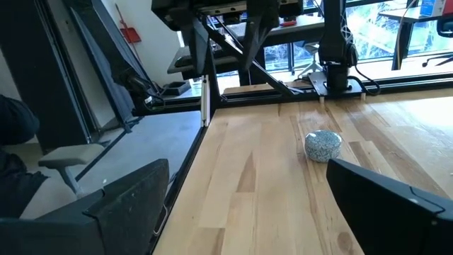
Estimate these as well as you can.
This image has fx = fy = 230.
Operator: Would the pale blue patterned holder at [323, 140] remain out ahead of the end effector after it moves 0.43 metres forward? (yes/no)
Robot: no
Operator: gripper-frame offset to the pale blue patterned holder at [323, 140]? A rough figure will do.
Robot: The fingertips will meet the pale blue patterned holder at [323, 140] after a gripper-frame move of 6 inches right, 4 inches down and 11 inches forward.
